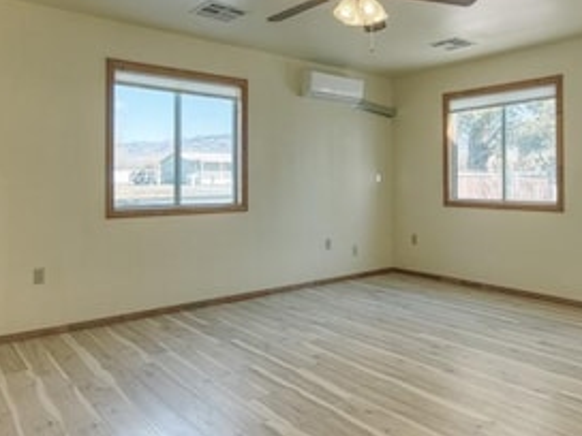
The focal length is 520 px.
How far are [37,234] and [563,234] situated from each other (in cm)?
463

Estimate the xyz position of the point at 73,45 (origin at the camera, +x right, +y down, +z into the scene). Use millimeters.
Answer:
(-1718, -1396, 4101)

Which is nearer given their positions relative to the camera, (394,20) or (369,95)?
(394,20)

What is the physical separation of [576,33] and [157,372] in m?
4.47

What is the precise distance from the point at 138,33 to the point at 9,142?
138 centimetres

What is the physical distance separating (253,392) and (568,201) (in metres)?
3.56

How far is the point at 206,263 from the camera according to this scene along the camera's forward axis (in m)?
5.00

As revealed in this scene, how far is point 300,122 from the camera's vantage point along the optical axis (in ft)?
18.3

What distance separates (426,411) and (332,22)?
2985 millimetres

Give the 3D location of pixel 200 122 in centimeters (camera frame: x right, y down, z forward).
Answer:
(-85, -94, 492)

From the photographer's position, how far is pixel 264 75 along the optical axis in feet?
17.1

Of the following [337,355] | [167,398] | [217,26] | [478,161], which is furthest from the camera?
[478,161]

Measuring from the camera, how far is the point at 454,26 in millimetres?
4233

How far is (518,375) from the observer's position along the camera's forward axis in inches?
127

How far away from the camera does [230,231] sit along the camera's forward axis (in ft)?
16.8

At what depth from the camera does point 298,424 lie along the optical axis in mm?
2665

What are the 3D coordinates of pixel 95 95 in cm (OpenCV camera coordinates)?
(-159, -103, 423)

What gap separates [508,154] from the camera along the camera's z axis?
17.7ft

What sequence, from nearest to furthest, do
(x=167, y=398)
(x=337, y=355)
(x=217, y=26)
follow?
(x=167, y=398)
(x=337, y=355)
(x=217, y=26)

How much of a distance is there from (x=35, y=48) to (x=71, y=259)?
1663mm

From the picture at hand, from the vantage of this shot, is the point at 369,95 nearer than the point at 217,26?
No

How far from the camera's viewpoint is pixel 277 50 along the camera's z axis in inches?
201
